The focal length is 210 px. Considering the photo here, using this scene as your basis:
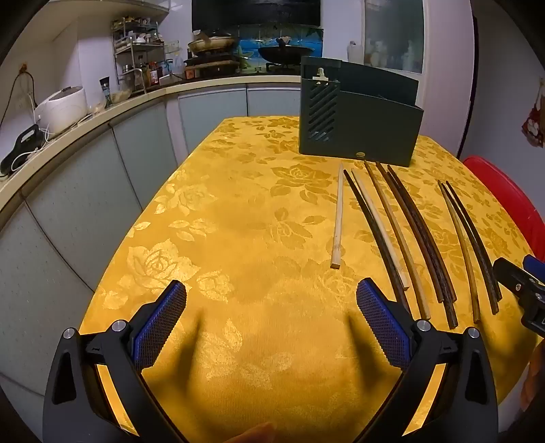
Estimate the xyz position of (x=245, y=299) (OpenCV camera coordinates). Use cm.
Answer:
(-1.8, 5.4, 14.5)

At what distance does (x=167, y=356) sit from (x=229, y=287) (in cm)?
7.2

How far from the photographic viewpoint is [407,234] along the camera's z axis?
0.190 m

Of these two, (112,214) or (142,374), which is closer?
(142,374)

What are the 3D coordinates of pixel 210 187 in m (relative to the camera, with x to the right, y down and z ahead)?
(-0.076, -0.046, 0.258)

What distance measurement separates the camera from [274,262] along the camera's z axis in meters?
0.170

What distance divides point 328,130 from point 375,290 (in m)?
0.271

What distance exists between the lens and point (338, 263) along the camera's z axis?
163mm

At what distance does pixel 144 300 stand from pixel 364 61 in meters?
1.653

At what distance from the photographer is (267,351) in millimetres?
115

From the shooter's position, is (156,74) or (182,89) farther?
(156,74)

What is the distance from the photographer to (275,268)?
0.546 ft

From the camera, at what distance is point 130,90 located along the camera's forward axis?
2.794 feet

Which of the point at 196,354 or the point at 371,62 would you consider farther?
the point at 371,62

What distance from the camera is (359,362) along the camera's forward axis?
0.105 meters

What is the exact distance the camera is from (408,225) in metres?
0.201

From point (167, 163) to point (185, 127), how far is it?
21.6cm

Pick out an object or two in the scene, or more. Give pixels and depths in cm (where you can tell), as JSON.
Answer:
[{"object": "rice cooker", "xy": [61, 107]}, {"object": "pale bamboo chopstick", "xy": [338, 218], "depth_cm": 20.7}, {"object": "dark green utensil holder", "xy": [361, 126], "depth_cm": 27.6}, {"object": "kitchen counter", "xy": [85, 119]}, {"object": "yellow rose-patterned tablecloth", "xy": [238, 239], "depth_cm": 19.1}]
